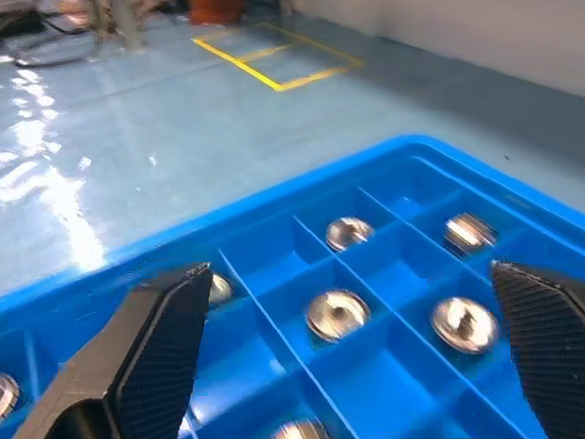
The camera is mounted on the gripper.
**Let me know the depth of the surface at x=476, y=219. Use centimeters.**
25.8

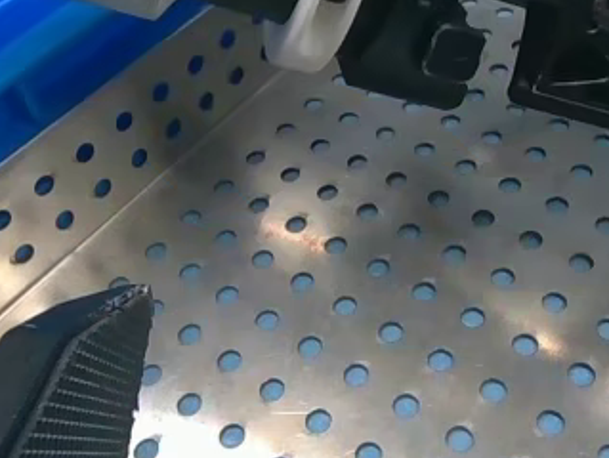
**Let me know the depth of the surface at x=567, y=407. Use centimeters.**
18.7

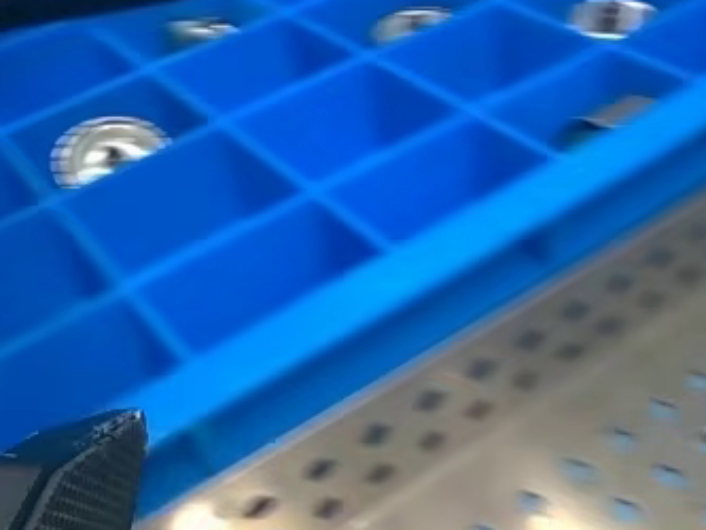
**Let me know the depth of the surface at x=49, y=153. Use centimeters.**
28.7

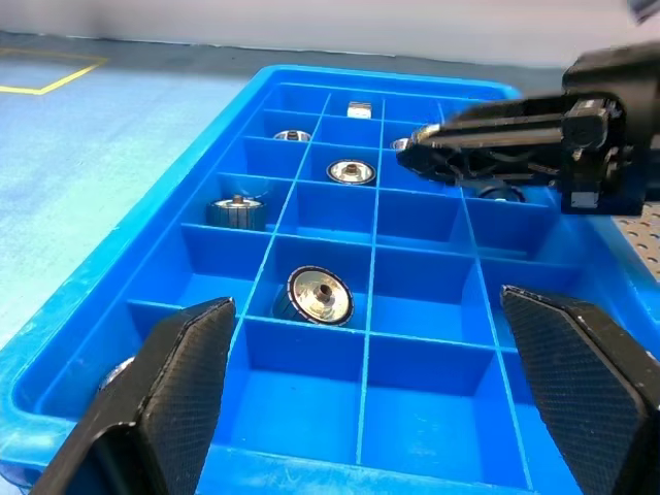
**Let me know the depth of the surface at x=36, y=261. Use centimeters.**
29.1

